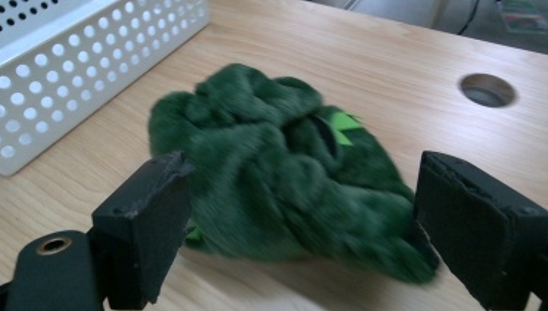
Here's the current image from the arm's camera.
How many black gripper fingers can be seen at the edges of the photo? Two
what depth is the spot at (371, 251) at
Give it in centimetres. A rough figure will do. around 15 centimetres
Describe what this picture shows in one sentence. A crumpled, fuzzy dark green item lies on a light wood-grain table between two black gripper fingers, with a white perforated basket at the upper left.
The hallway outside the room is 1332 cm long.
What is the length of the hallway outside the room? 1332 cm
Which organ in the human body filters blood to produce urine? The kidney
